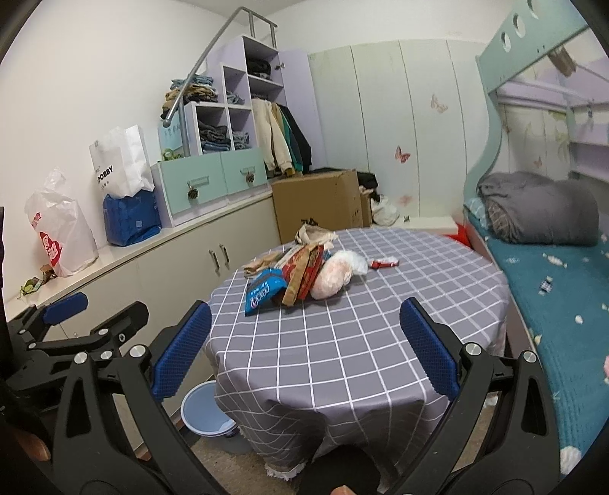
What is the depth separation between the blue snack packet at 262,292 and the spot at pixel 458,180, the farther of the two? Answer in centimeters. ~109.8 centimeters
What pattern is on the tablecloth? a grid of white lines
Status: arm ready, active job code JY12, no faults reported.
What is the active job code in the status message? JY12
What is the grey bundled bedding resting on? the bed
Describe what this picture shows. A bedroom with a cloth-covered table holding snack packets, a bed on the right, cabinets and shelves of clothes on the left, and black gripper arms with blue pads in the foreground.
For my depth test, please say which of the round table at 342,343 and the blue bin at 205,411 is the farther object. The blue bin
